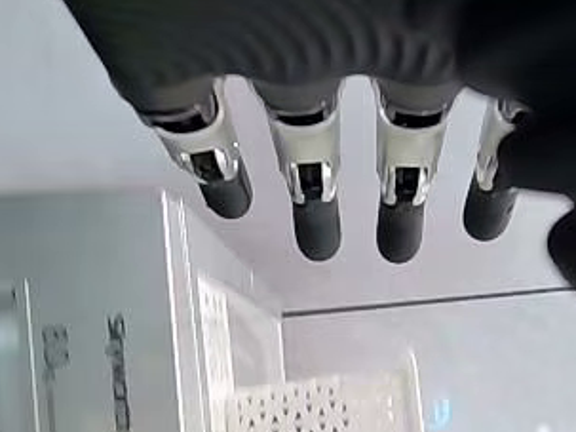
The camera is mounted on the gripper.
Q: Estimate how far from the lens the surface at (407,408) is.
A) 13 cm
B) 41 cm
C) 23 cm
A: B
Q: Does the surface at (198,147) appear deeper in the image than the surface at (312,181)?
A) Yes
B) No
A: B
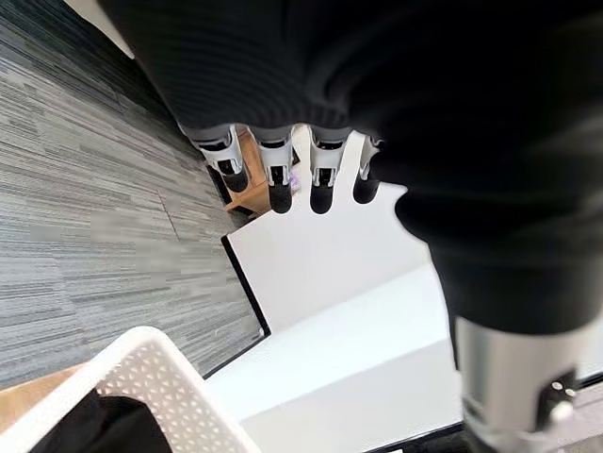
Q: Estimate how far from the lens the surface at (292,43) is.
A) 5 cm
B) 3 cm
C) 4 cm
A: A
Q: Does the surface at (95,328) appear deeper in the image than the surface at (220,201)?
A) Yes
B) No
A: B
